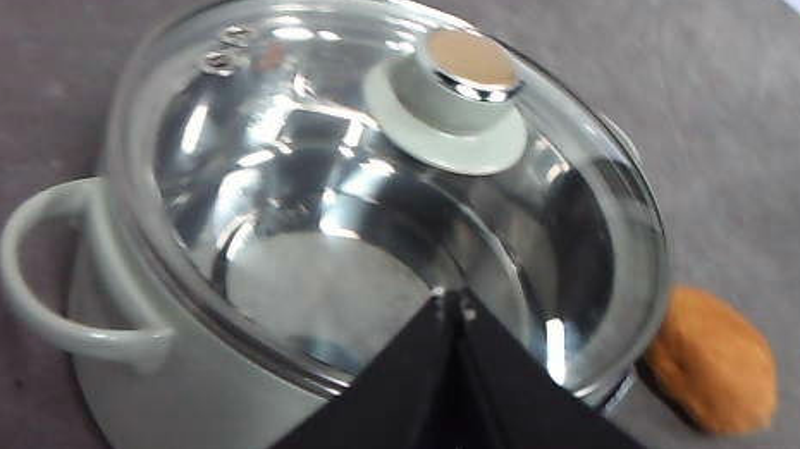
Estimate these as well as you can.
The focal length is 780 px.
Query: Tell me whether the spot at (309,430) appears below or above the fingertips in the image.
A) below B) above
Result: A) below
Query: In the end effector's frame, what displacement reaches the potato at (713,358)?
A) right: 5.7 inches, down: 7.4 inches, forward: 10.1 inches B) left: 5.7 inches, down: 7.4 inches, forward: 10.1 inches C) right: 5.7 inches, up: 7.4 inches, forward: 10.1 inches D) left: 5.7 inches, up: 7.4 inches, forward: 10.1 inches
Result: A) right: 5.7 inches, down: 7.4 inches, forward: 10.1 inches
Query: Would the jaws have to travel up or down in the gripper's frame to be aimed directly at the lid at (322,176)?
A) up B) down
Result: B) down
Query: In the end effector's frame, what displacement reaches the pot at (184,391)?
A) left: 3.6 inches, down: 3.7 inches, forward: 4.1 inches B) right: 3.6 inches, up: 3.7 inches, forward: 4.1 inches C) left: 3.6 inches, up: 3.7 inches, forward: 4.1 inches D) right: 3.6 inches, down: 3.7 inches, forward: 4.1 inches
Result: A) left: 3.6 inches, down: 3.7 inches, forward: 4.1 inches
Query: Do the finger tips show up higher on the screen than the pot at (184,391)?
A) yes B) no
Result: A) yes
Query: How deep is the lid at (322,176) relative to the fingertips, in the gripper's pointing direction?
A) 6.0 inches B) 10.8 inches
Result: B) 10.8 inches
